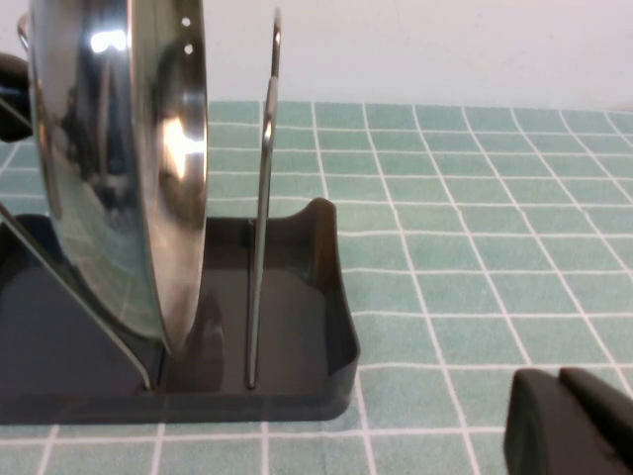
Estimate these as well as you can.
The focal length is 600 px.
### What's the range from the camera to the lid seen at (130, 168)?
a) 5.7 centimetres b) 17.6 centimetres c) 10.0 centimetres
b)

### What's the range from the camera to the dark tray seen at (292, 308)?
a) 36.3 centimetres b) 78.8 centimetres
a)

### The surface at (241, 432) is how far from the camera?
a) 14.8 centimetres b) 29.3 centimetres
b)

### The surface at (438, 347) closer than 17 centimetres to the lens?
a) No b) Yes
a)

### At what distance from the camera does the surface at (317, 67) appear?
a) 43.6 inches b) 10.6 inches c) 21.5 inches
c)

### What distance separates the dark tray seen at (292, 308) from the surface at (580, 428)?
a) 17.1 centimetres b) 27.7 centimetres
b)

